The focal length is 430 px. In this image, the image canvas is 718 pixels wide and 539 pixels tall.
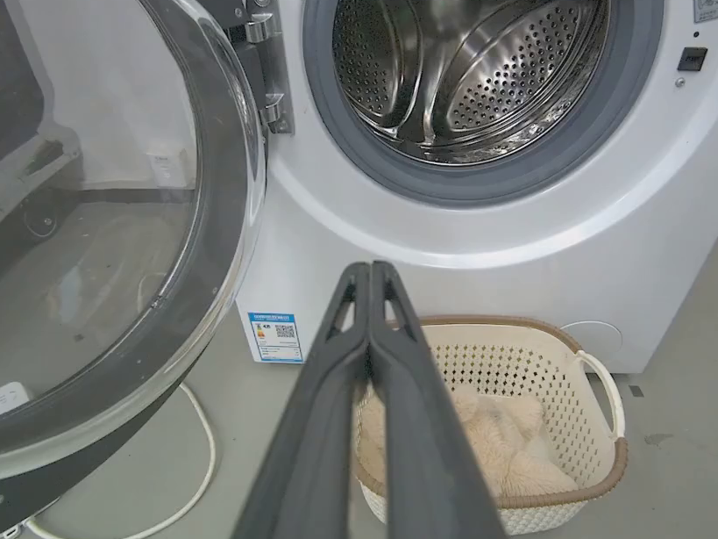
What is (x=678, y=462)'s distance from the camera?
565mm

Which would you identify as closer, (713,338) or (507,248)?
(507,248)

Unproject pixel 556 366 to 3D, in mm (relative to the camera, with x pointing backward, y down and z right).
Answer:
(-567, 131, 264)

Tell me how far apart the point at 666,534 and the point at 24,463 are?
0.648 meters

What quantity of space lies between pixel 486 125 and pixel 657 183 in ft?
1.341

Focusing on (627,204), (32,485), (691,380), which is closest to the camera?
(32,485)

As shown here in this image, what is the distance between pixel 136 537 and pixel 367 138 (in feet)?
1.822

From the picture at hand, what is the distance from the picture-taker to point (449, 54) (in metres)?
0.733

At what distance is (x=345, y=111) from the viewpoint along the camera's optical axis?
1.472 feet

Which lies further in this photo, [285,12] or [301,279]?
[301,279]

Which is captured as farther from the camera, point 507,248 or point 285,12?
point 507,248

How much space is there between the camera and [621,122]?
426 mm

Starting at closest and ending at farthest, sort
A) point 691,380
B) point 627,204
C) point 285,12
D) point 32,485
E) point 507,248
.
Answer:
point 32,485 → point 285,12 → point 627,204 → point 507,248 → point 691,380

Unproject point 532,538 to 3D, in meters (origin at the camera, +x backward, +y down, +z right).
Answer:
(-0.511, 0.323, 0.208)

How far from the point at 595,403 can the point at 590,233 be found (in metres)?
0.198

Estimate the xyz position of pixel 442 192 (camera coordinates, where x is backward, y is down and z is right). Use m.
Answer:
(-0.501, -0.091, 0.098)

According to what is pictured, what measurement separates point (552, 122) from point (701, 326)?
1.840 ft

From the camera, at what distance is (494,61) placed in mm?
729

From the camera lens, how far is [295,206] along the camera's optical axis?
0.508 metres

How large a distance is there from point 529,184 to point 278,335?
1.356 feet

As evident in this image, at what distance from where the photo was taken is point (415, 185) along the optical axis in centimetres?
50.0

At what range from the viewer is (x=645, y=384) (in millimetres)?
664

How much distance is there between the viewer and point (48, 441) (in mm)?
234
